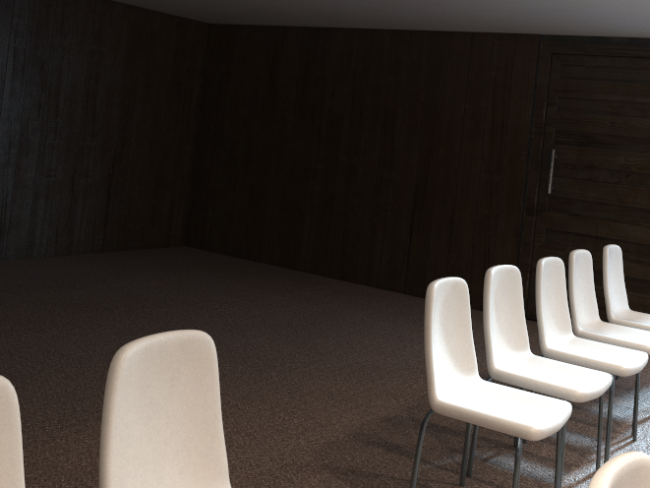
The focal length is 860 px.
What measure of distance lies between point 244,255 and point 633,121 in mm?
4242

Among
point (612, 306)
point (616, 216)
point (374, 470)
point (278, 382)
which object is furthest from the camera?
point (616, 216)

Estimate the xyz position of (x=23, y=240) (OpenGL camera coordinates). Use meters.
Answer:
(-2.69, 0.05, -7.98)

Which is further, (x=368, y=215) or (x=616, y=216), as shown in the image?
(x=368, y=215)

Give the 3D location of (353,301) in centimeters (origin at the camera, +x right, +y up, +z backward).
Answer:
(25, -48, -757)

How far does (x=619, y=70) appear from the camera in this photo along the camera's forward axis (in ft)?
22.6

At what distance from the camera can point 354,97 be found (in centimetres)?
833

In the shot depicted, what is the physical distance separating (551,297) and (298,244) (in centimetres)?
439

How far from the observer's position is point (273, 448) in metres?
4.12

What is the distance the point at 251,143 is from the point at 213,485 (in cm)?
690

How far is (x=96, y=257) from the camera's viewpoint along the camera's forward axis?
8470 millimetres

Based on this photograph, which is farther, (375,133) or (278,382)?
(375,133)

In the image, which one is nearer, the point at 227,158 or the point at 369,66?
the point at 369,66

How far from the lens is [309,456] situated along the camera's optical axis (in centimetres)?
406

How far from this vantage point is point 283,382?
511cm

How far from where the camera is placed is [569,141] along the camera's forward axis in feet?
23.6

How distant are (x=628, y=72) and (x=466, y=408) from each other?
4494 mm

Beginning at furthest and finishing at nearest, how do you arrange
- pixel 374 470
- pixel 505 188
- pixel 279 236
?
pixel 279 236 > pixel 505 188 > pixel 374 470

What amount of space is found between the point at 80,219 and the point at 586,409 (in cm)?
522

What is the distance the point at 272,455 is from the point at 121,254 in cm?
512

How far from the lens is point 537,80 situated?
7255 mm

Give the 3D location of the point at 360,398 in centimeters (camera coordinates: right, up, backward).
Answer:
(20, -83, -493)

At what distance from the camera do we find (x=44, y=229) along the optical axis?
26.7 feet
